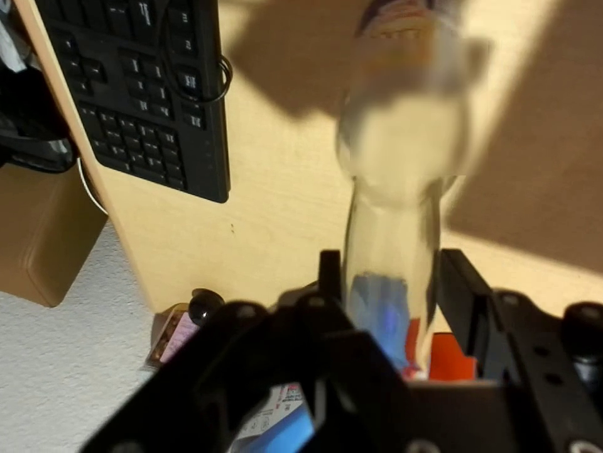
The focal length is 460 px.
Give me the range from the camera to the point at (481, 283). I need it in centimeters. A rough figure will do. 14 centimeters
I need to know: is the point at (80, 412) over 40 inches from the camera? no
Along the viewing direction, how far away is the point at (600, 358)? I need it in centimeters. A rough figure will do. 11 centimeters
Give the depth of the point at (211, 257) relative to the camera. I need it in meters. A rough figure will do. 0.57 meters
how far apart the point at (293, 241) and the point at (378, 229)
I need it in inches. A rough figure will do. 13 inches
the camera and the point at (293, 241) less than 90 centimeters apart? yes
